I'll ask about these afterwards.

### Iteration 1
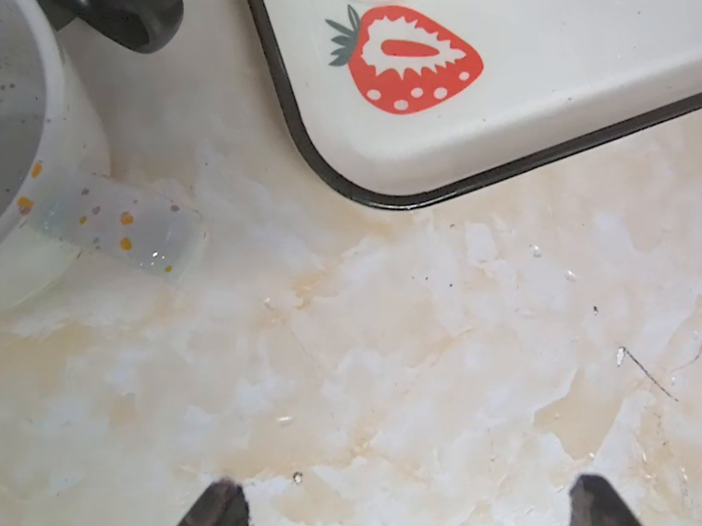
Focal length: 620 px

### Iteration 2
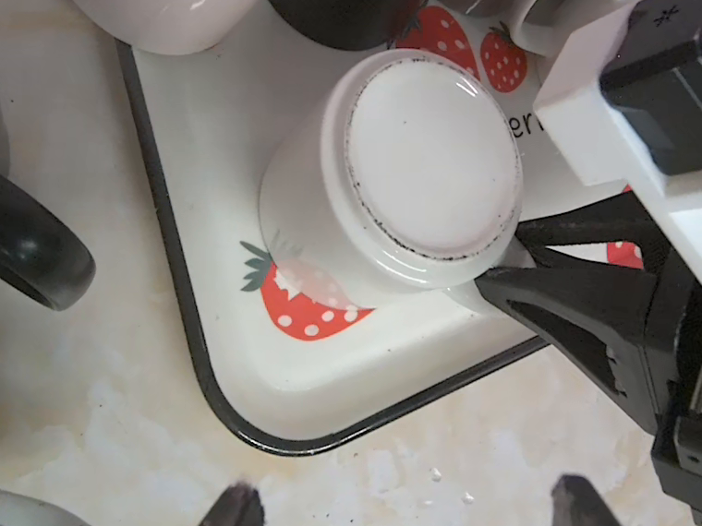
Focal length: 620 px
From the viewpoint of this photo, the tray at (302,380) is 0.27 m away.
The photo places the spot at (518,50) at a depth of 0.34 m.
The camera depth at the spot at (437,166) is 0.21 m.

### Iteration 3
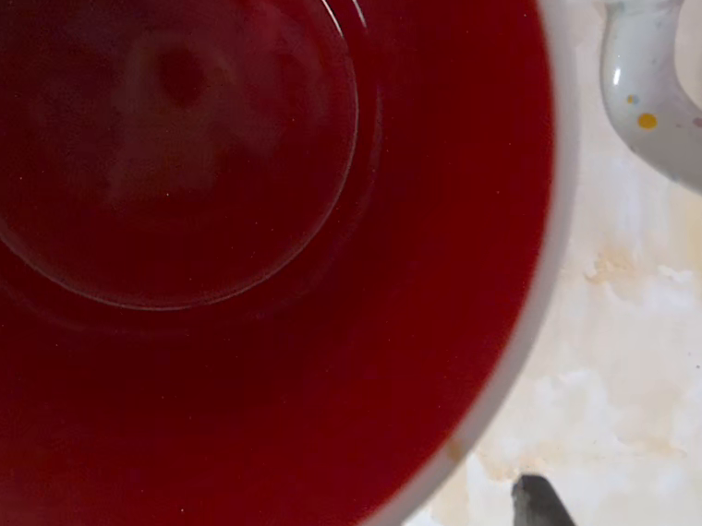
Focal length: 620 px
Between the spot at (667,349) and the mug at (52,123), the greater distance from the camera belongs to the spot at (667,349).

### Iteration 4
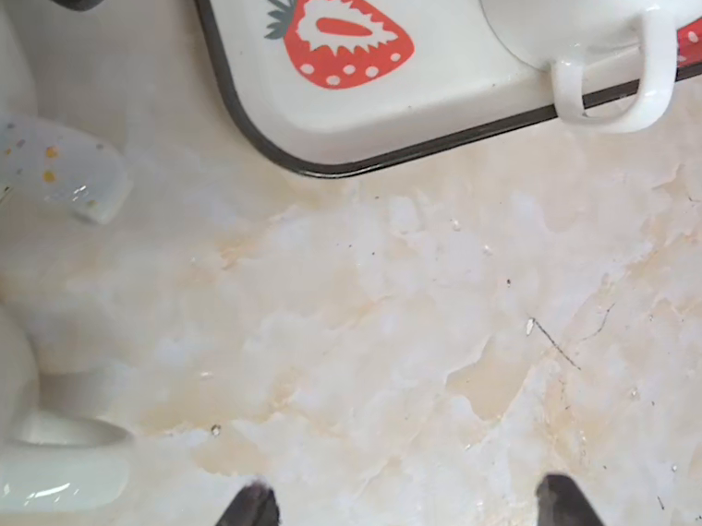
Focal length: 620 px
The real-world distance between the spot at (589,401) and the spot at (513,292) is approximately 0.06 m.

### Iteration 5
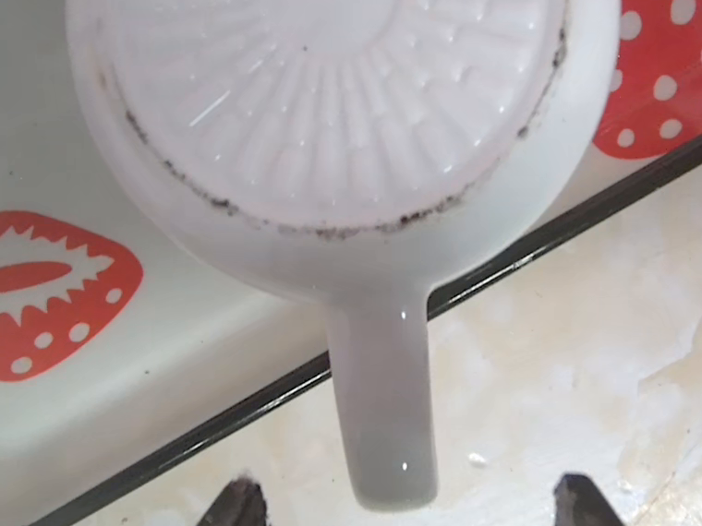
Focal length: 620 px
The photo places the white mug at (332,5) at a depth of 0.09 m.
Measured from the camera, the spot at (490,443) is 0.19 m away.

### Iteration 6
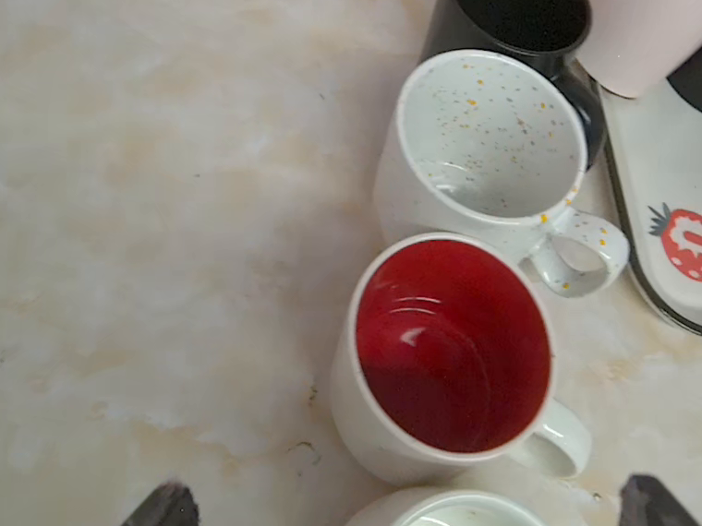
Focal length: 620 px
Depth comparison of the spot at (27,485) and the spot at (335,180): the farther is the spot at (335,180).
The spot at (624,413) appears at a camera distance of 0.33 m.
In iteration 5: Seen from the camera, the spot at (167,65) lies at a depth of 0.09 m.
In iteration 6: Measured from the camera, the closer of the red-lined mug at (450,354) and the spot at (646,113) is the red-lined mug at (450,354).
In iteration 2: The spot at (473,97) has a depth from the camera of 0.22 m.
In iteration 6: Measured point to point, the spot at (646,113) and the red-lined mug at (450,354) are 0.23 m apart.
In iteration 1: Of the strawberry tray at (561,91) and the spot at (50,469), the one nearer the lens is the spot at (50,469).
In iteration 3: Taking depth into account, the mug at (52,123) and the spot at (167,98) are 0.02 m apart.
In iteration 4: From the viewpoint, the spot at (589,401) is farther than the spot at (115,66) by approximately 0.05 m.
